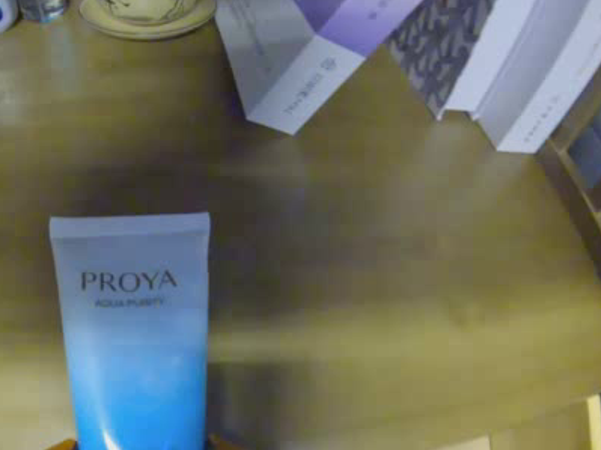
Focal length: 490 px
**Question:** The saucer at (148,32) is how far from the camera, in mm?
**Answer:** 267 mm

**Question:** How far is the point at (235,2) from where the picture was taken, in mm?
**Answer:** 266 mm

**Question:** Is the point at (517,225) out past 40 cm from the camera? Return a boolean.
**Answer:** false

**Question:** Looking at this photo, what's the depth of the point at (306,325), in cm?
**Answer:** 19.4 cm

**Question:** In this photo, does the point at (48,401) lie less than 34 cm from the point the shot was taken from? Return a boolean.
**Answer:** true

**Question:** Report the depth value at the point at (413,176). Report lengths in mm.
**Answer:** 253 mm

